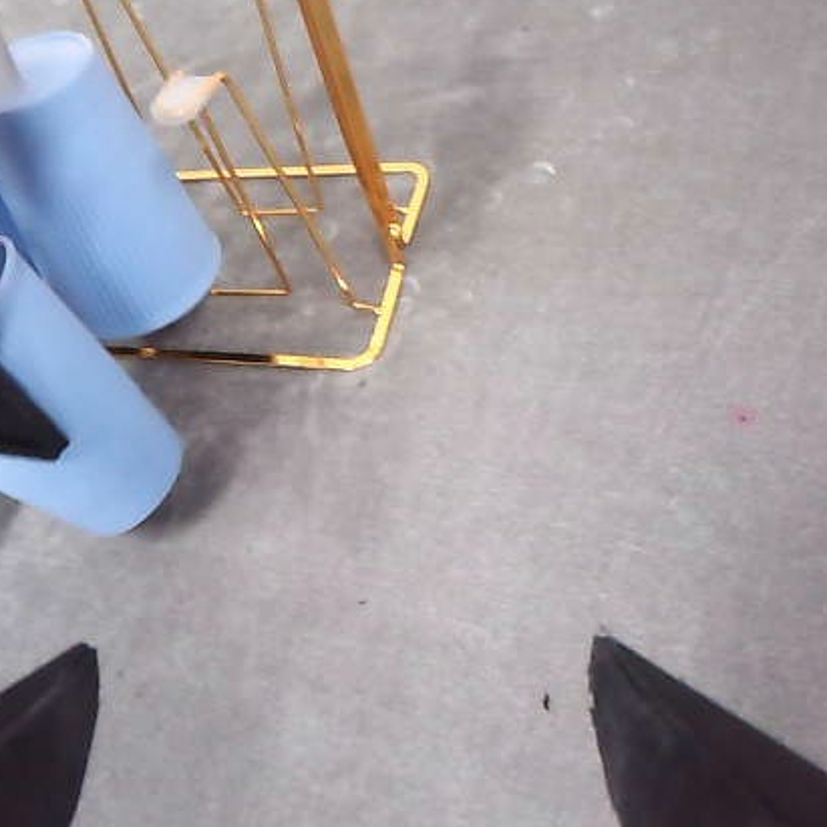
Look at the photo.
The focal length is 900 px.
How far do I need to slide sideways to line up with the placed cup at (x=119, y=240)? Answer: left by 92 millimetres
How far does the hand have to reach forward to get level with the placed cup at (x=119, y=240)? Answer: around 283 millimetres
